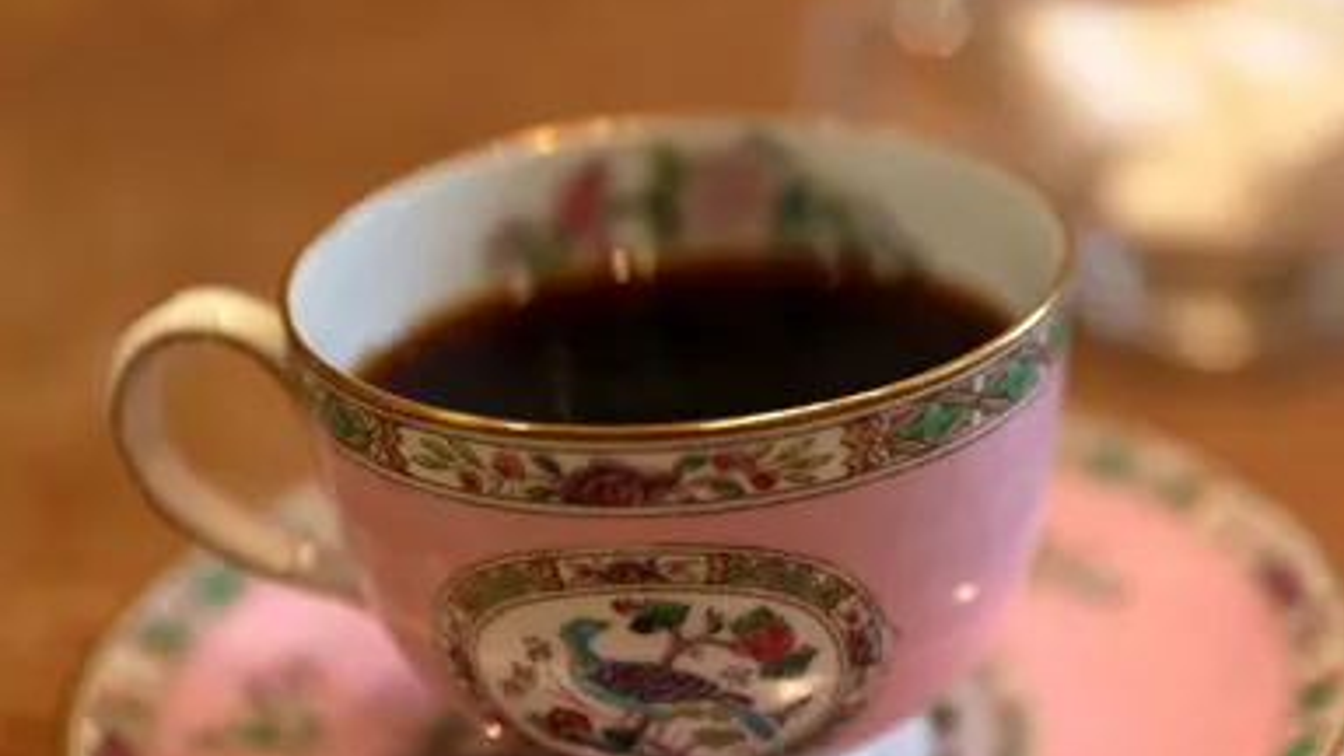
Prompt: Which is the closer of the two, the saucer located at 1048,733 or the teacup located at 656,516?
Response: The teacup is nearer.

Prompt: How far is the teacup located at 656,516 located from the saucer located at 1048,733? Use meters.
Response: It's about 0.076 m.

